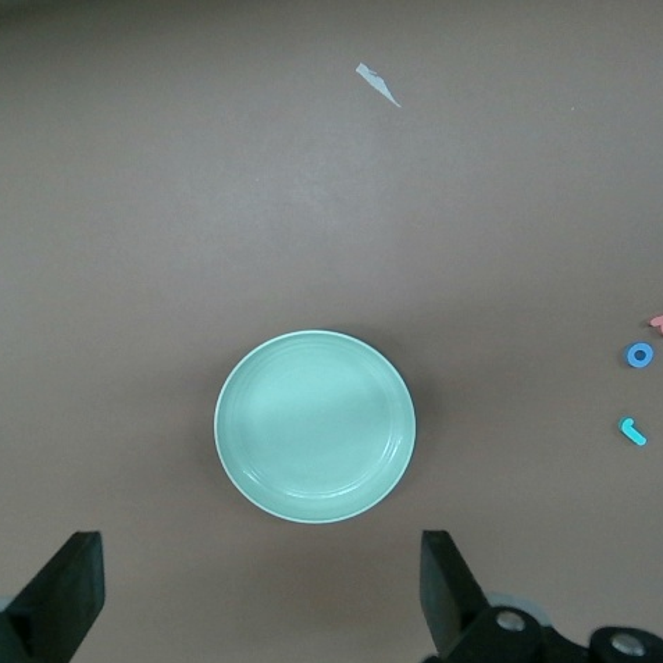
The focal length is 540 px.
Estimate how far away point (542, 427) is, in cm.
54.6
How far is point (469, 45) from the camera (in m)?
0.495
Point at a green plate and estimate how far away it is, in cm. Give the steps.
Location: (316, 423)
Edges: (214, 426), (414, 426)
Size in pixels = 414 - 214 = 200 px
Real size ≈ 19.8 cm
Distance = focal length * real size / size in pixels = 540 * 19.8 / 200 = 53.5 cm
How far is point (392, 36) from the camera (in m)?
0.496
